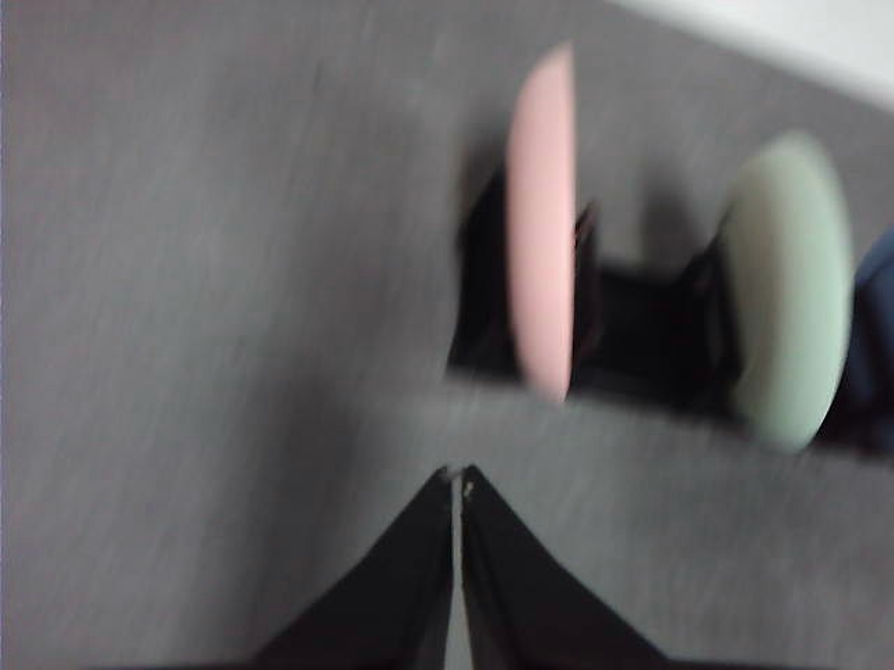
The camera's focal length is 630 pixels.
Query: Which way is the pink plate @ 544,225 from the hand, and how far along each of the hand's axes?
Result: right by 38 millimetres, up by 18 millimetres, forward by 178 millimetres
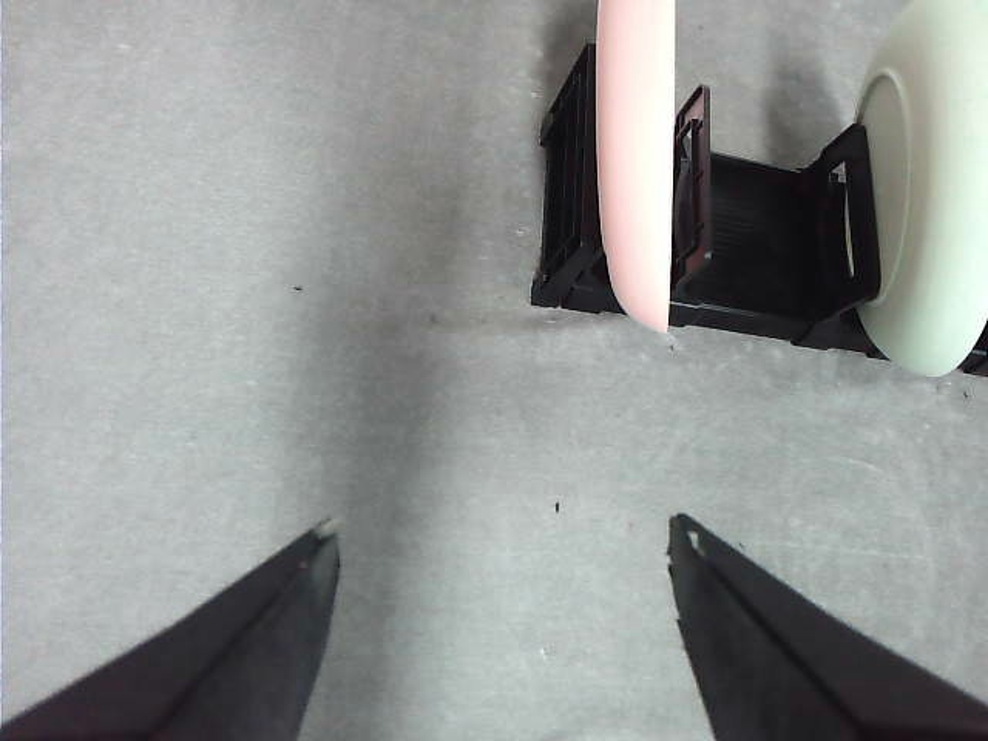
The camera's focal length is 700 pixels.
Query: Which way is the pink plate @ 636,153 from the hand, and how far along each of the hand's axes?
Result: right by 47 millimetres, up by 56 millimetres, forward by 163 millimetres
